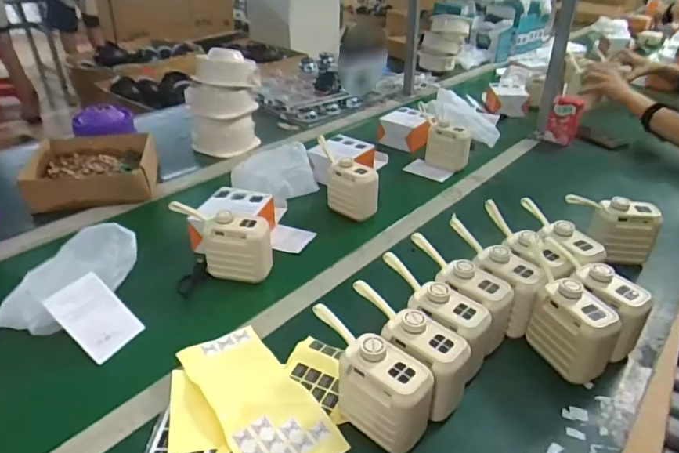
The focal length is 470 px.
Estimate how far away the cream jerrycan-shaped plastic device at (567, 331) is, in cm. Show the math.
Edges: (535, 300), (608, 360)
Actual size ~ 11.0 cm
Apparent size = sqrt((608 - 535)**2 + (360 - 300)**2) = 94 px
Depth = focal length * actual size / apparent size = 470 * 11.0 / 94 = 55.0 cm
